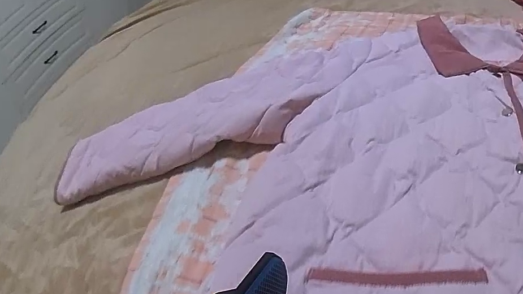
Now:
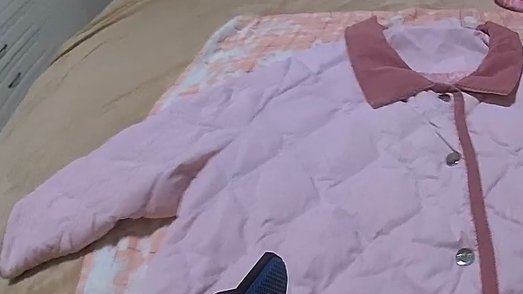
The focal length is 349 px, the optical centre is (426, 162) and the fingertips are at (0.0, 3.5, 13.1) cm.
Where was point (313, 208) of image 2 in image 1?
[406, 134]
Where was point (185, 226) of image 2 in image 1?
[296, 142]
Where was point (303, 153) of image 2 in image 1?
[394, 101]
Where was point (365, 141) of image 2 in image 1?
[441, 96]
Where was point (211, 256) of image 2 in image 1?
[324, 161]
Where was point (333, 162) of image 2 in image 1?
[418, 108]
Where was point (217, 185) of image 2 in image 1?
[323, 117]
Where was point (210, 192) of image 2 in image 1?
[318, 121]
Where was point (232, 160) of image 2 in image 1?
[334, 101]
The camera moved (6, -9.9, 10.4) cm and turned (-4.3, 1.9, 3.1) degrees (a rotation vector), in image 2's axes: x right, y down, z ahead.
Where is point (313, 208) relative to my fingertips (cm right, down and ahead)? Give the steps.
Match in image 1: (406, 134)
Lens distortion: small
Without the rotation = (406, 134) rotated by (4.3, -1.9, -3.1) degrees = (392, 109)
Parallax in y = 109 - 208 = -99 px
Pixels from centre = 109 - 162 = -53 px
Depth = (focal length × move down - pixels from centre × move ahead) / parallax = (349 × (-9.9) - (-53) × 10.4) / (-99) = (-3455.1 - (-551.2)) / (-99) = -2903.9 / (-99) = 29.3 cm
Right of the camera ≈ -10.0 cm
Down from the camera ≈ 4.0 cm
Offset = (right, down, depth) - fingertips = (-10.0, 4.0, 29.3) - (0.0, 3.5, 13.1) = (-10.0, 0.5, 16.2) cm
Between the fingers? no
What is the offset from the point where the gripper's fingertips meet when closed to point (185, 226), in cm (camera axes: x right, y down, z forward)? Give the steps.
Match in image 1: (296, 142)
Lens distortion: too large to triangulate
Estimated depth ≈ 25.7 cm
Right of the camera ≈ -21.8 cm
Down from the camera ≈ 5.8 cm
Offset = (right, down, depth) - fingertips = (-21.8, 5.8, 25.7) - (0.0, 3.5, 13.1) = (-21.8, 2.3, 12.6) cm
Between the fingers? no
